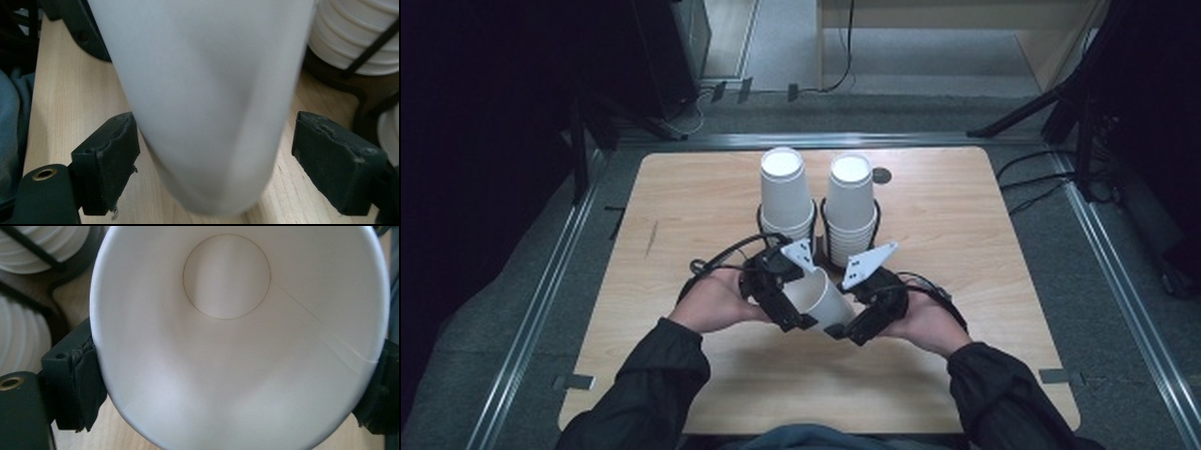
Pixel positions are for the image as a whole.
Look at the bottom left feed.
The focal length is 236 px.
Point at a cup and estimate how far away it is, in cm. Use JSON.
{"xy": [231, 325], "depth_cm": 13.7}
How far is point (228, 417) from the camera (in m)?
0.087
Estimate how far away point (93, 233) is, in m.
0.194
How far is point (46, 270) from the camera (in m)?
0.183
